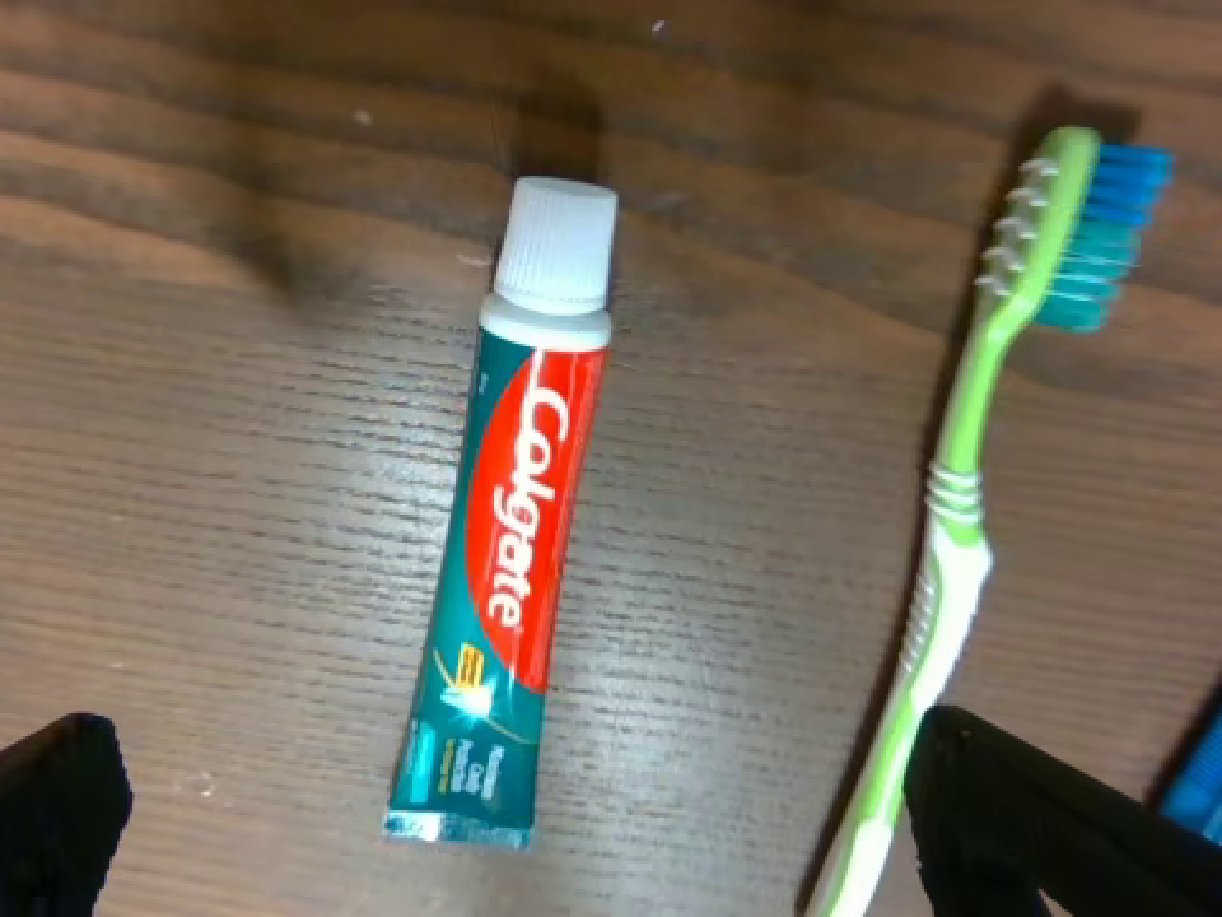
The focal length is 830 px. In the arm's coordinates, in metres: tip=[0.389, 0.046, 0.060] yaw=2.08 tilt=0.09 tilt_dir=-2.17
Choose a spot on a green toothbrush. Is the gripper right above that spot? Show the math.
Green toothbrush: at (1057, 258)
Going straight down, the gripper lands at: (501, 545)
Gap right in the picture ≈ 0.086 m
Gap up in the picture ≈ 0.049 m
Picture right, in the arm's axes = (cos(yaw), sin(yaw)) = (cos(2.08), sin(2.08)) = (-0.487, 0.873)
Picture up, in the arm's axes = (-sin(yaw), cos(yaw)) = (-0.873, -0.487)
Move = gap right × picture right + gap up × picture up = 0.086 × (-0.487, 0.873) + 0.049 × (-0.873, -0.487) = (-0.085, 0.051) m
New position = tip + move = (0.389, 0.046) + (-0.085, 0.051) = (0.304, 0.097) m
Distance to move = √((-0.085)² + 0.051²) = 0.099 m
Lined up (within 0.02 m)? 0.099 ≥ 0.02, so no
